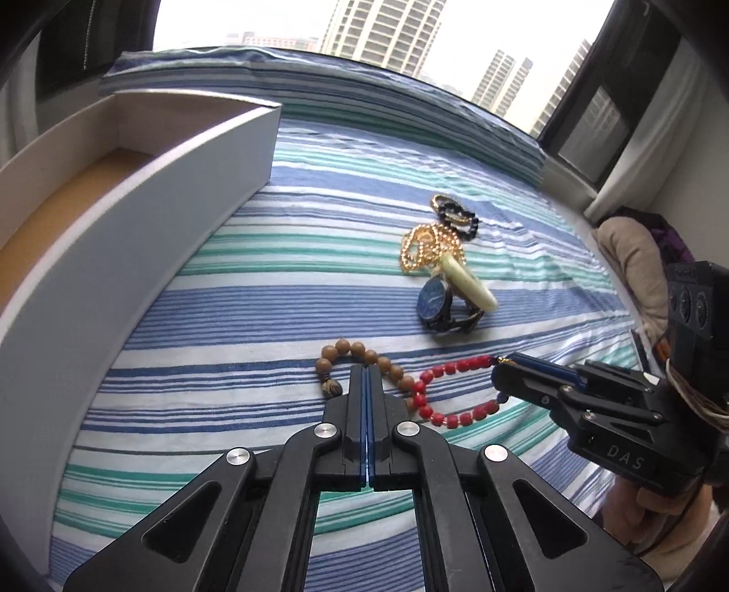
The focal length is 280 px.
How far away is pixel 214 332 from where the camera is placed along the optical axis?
0.184m

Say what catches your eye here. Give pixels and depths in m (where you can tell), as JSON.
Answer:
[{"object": "brown wooden bead bracelet", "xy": [364, 359]}, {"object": "gold chain", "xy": [426, 248]}, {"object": "black bead bracelet", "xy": [455, 211]}, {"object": "dark watch", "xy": [439, 302], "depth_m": 0.230}, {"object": "red bead bracelet", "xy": [449, 394]}, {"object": "open grey box", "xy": [151, 237], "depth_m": 0.148}]

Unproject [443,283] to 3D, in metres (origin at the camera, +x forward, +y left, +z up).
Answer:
(0.234, -0.070, 0.015)

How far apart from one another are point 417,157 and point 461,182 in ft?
0.329

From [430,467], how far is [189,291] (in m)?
0.211

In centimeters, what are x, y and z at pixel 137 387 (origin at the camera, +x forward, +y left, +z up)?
(13.9, 15.2, -5.9)

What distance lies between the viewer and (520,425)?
0.213 m

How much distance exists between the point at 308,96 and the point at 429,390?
0.550 m

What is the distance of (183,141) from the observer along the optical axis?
26.2 cm

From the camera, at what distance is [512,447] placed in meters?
0.198

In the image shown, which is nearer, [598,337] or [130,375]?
[130,375]

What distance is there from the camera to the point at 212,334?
0.183 metres

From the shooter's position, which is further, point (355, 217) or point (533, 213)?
point (533, 213)

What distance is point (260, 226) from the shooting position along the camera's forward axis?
0.855ft

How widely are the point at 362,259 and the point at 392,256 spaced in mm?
36

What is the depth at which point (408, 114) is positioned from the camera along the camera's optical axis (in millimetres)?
521

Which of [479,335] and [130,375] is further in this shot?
[479,335]

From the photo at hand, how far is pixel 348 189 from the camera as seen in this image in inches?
13.54
